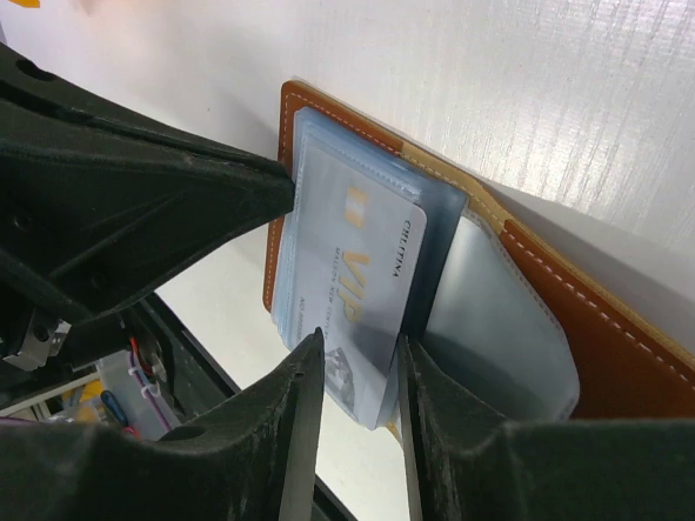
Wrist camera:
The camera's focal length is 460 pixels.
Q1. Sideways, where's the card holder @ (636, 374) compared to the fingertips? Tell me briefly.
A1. Around 63 millimetres right.

